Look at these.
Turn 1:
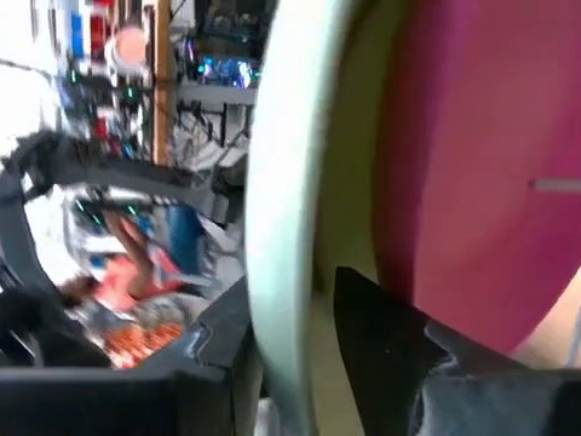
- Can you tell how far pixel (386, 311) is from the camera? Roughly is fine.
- 8 cm
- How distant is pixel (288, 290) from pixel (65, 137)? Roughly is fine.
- 57 cm
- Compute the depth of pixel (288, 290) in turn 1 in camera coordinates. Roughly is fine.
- 7 cm
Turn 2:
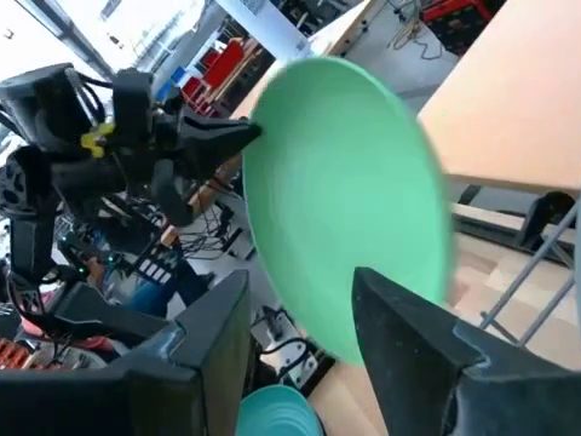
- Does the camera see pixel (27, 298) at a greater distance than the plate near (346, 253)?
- Yes
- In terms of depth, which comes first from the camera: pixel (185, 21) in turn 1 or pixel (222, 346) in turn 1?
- Pixel (222, 346) in turn 1
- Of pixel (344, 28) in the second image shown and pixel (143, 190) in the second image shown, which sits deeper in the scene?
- Pixel (344, 28) in the second image shown
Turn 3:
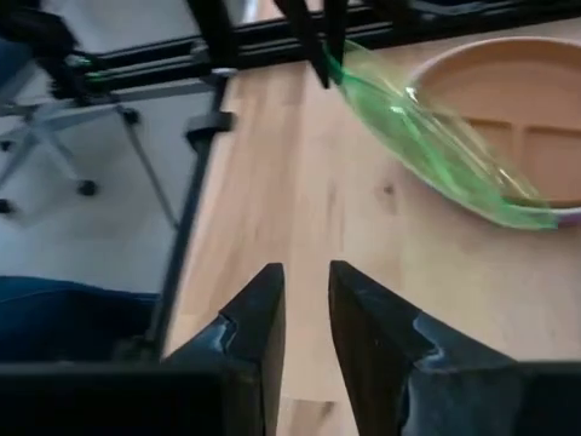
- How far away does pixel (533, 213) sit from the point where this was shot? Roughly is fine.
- 28 cm
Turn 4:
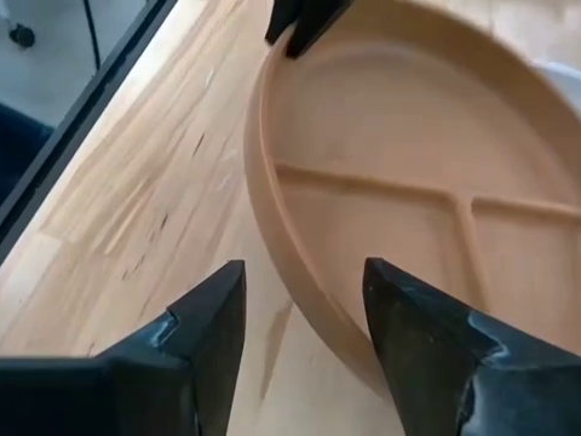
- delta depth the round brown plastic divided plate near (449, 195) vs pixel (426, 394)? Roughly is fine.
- 9 cm
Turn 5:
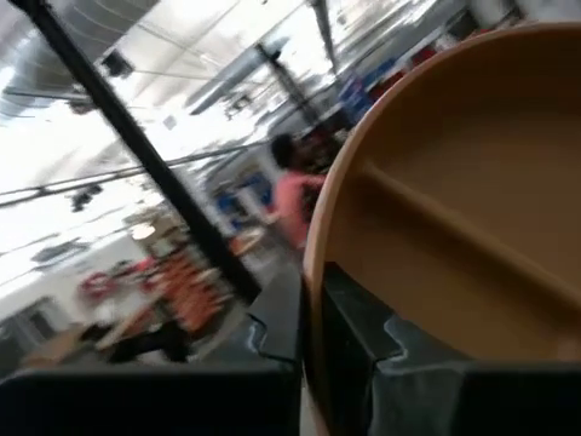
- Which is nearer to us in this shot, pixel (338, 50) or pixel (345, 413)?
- Pixel (345, 413)
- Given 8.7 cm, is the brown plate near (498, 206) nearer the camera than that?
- No
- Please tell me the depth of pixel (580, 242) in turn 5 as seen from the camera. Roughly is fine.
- 14 cm
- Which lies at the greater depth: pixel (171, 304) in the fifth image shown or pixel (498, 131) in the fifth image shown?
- Pixel (171, 304) in the fifth image shown
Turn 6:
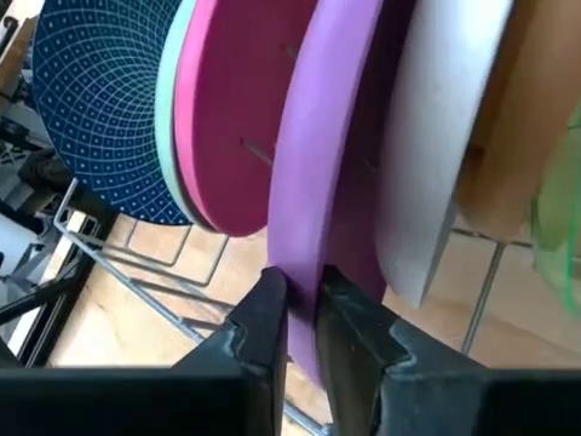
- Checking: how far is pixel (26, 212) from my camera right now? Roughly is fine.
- 56 cm
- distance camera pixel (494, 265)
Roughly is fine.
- 26 cm
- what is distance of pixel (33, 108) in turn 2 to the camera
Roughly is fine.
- 33 cm
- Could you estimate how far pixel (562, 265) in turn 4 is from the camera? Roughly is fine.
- 17 cm
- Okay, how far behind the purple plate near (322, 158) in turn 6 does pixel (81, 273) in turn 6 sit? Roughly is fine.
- 53 cm
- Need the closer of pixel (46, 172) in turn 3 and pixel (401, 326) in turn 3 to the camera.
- Pixel (401, 326) in turn 3
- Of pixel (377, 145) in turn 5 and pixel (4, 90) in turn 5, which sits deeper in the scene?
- Pixel (4, 90) in turn 5
